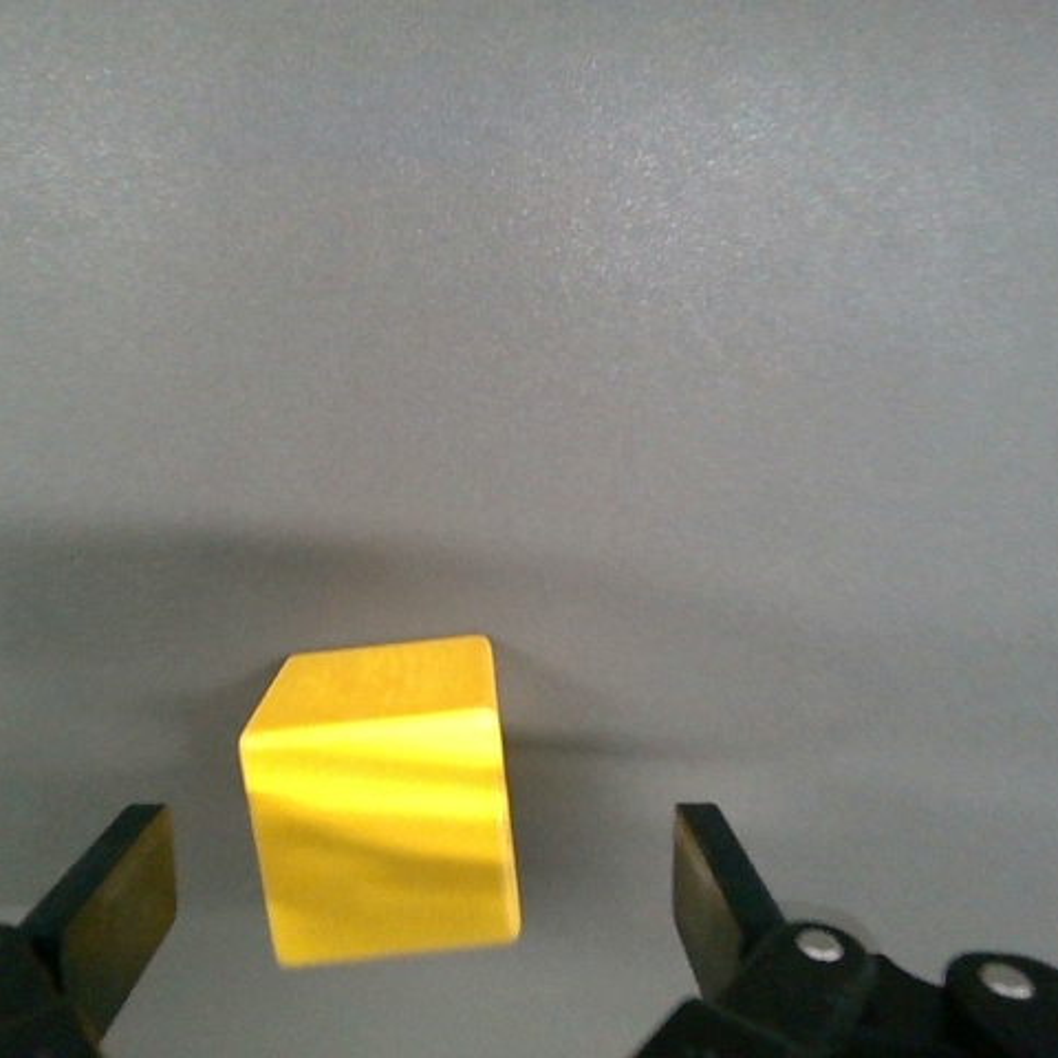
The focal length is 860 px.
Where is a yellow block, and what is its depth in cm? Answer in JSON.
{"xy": [371, 743], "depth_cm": 15.4}
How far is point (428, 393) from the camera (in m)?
0.199
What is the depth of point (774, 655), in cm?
21.1
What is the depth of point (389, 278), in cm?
19.5
